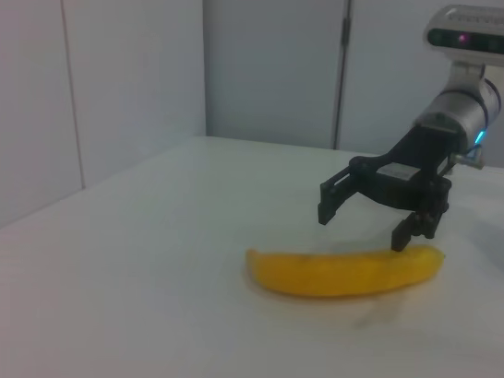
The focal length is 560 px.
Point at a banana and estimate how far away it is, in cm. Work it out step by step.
Position in the image: (373, 272)
Edge pixels: (251, 274), (439, 269)
Size in the image = √((439 - 251)² + (274 - 269)²) = 188 px
Real size ≈ 17.1 cm
Distance from the camera = focal length × real size / size in the image = 560 × 17.1 / 188 = 50.9 cm
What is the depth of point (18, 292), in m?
0.498
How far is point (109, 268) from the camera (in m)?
0.540
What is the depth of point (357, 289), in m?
0.485
